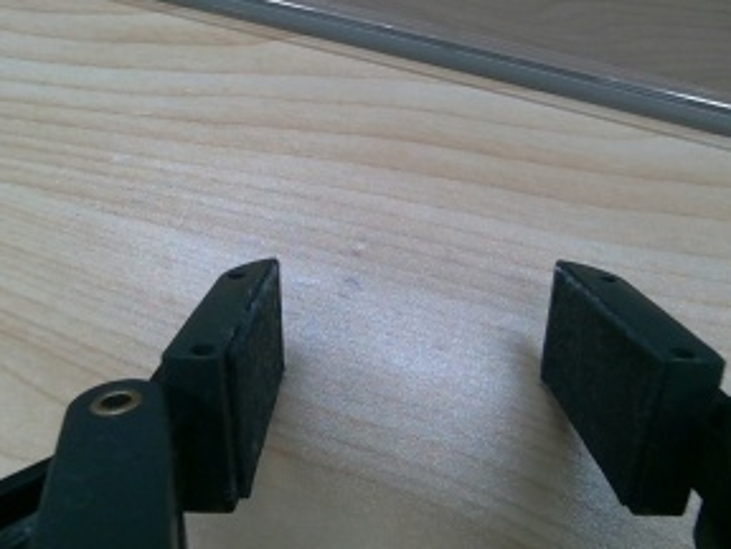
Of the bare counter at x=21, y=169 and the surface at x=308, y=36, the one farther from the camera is the surface at x=308, y=36.
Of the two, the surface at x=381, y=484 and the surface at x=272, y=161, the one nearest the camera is the surface at x=381, y=484.
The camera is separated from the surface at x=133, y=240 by 0.123 m.
